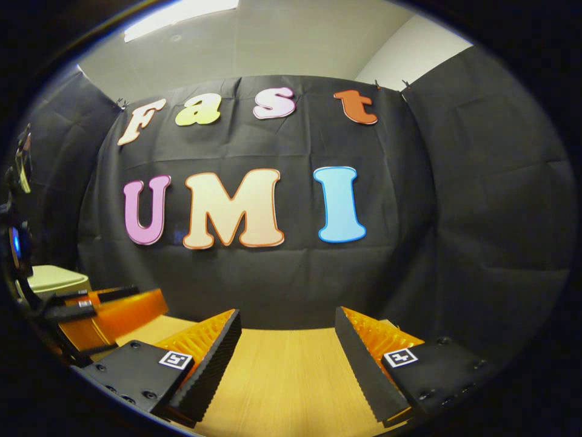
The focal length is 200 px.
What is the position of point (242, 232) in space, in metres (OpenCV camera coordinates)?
(-0.150, 0.046, 0.610)

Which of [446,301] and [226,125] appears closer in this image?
[446,301]

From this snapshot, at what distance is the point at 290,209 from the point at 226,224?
20.9cm

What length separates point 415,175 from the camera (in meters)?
0.656

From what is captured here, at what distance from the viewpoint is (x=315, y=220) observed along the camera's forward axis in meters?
0.616

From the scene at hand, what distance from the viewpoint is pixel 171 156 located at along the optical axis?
66.8 centimetres

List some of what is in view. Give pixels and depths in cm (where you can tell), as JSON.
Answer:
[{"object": "bin", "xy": [56, 280]}, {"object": "table", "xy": [289, 376], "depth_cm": 30.6}]

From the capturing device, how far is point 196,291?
1.890 feet

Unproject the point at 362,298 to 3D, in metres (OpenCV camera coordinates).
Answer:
(0.236, 0.288, 0.573)

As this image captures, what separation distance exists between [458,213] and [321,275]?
0.572 metres

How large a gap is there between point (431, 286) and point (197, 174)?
0.993 m

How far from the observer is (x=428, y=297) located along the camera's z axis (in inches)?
22.48

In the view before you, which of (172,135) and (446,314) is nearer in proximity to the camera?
(446,314)

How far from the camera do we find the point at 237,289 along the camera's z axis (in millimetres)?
577

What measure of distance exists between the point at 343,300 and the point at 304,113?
799mm

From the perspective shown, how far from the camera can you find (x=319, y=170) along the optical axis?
0.646 meters

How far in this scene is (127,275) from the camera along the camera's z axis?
0.594 metres
